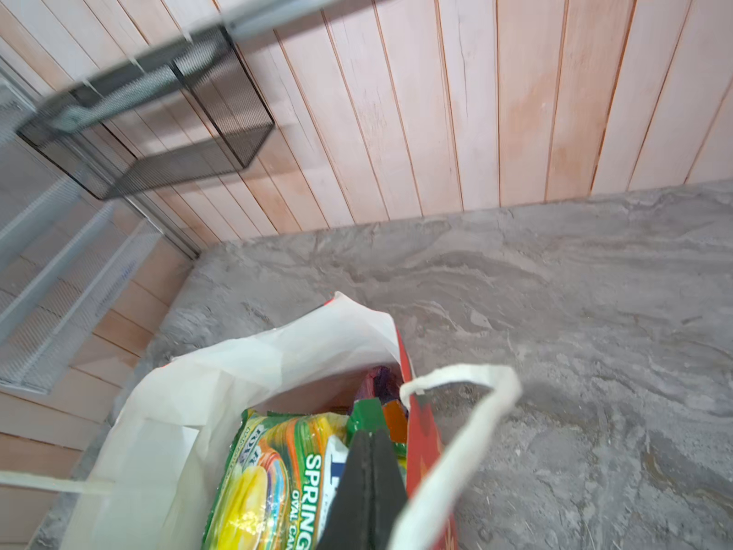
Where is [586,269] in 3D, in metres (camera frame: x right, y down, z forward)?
(0.316, -0.007, 0.438)

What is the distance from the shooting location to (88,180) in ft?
1.715

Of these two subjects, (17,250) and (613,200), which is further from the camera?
(17,250)

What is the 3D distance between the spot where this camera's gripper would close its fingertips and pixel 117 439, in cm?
19.7

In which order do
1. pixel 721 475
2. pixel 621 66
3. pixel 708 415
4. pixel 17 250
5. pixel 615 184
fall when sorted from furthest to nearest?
pixel 17 250 > pixel 615 184 > pixel 621 66 > pixel 708 415 > pixel 721 475

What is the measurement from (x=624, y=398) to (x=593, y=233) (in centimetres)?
23.0

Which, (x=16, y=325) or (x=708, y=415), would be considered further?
(x=16, y=325)

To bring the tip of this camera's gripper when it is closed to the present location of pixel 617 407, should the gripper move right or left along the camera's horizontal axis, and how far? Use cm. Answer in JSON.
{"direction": "right", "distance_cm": 27.9}

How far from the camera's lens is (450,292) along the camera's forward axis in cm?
49.3

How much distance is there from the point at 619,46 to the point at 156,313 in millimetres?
987

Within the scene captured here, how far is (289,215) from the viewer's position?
68.6cm

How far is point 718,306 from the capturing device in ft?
1.183

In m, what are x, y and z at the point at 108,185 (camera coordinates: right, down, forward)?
(-0.464, -0.152, 0.555)

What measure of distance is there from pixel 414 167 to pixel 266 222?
0.374 meters

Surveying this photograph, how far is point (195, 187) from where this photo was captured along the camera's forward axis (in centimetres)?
68.4

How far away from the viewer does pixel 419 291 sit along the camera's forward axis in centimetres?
51.3

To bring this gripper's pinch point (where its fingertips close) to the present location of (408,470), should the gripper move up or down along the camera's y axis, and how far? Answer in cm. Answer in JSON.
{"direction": "down", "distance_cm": 2.5}

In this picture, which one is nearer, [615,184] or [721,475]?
[721,475]

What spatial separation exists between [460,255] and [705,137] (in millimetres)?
352

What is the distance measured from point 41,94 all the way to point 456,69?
0.730 metres

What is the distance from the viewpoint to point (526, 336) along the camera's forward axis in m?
0.415

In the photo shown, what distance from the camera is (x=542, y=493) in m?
0.322

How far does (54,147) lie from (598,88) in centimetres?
79.5

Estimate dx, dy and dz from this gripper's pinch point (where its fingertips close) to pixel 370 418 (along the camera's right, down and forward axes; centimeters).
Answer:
(0.2, 2.7, 8.1)

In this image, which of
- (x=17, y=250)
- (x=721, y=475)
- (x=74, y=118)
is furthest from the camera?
(x=17, y=250)

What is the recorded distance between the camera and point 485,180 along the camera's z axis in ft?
1.721

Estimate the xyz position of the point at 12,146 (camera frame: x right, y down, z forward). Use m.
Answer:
(-0.617, -0.211, 0.536)
